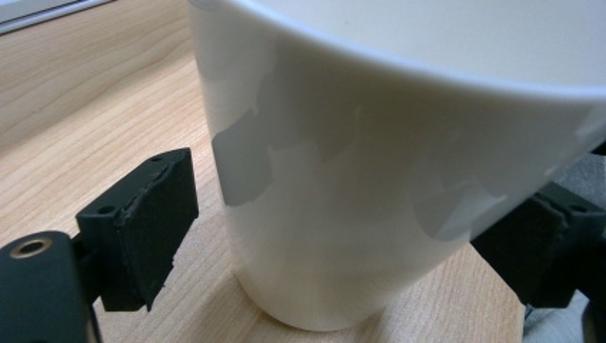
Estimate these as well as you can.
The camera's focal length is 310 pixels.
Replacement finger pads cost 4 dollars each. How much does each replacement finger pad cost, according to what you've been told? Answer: 4 dollars
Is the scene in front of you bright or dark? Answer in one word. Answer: Bright
Less than 60 millimetres between the lens and the cup at (372, 177)? Answer: Yep
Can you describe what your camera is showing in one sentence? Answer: A glossy white cup stands on a light wooden table between the black fingers of my gripper.
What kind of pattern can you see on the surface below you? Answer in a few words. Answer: Light wood grain
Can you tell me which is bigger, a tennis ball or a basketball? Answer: A basketball
